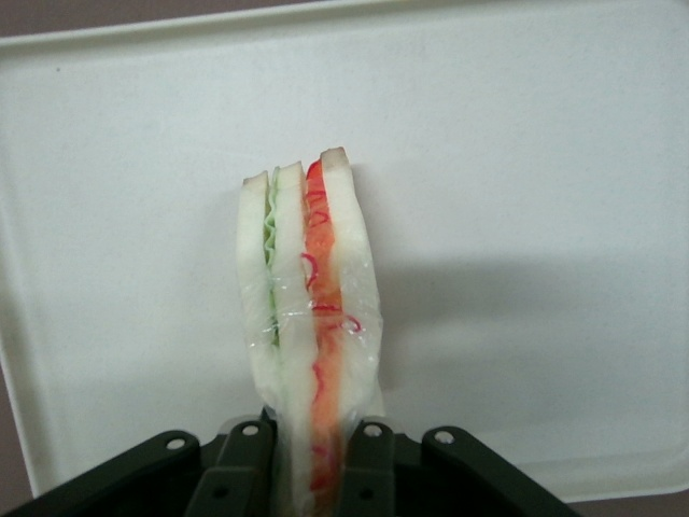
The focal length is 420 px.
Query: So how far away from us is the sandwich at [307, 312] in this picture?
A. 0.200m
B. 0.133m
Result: B.
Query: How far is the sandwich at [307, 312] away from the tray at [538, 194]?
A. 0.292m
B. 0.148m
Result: B.
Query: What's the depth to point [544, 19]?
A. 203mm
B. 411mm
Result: A.
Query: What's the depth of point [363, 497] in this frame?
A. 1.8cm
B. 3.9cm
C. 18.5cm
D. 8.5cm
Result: D.
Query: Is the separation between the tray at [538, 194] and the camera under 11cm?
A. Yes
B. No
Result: B.
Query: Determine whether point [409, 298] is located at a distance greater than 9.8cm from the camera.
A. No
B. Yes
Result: B.
